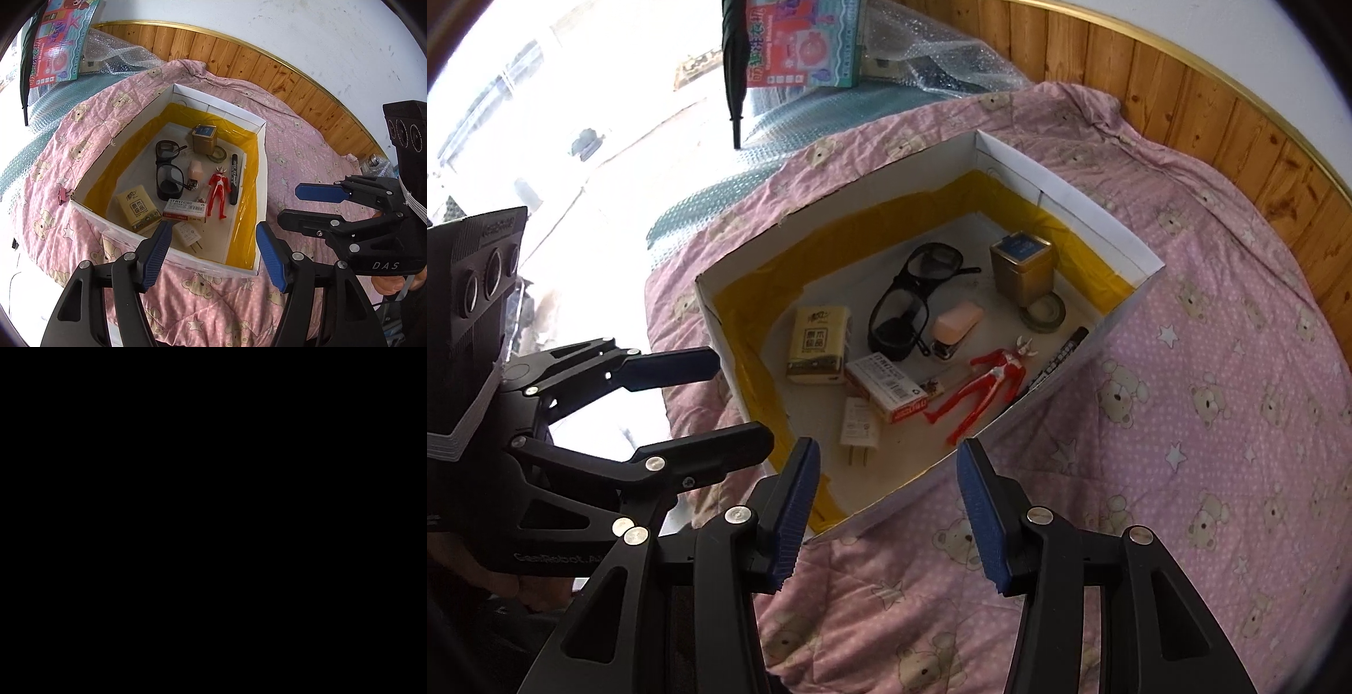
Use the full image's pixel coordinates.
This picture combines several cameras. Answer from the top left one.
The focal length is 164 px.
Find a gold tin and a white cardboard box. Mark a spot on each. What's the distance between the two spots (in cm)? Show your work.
Gold tin: at (204, 139), depth ≈ 34.0 cm
White cardboard box: at (218, 108), depth ≈ 33.1 cm
Offset across the image ≈ 7.5 cm
Depth offset = 34.0 - 33.1 = 0.9 cm
Straight-line distance = sqrt(offset across the image^2 + depth offset^2) = sqrt(7.5^2 + 0.9^2) = 7.6 cm
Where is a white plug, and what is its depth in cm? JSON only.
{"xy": [187, 236], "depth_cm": 25.1}
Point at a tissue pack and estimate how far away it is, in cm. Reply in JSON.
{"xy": [137, 207], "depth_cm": 24.4}
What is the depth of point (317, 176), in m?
0.506
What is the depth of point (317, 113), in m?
0.597
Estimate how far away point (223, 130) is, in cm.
37.7
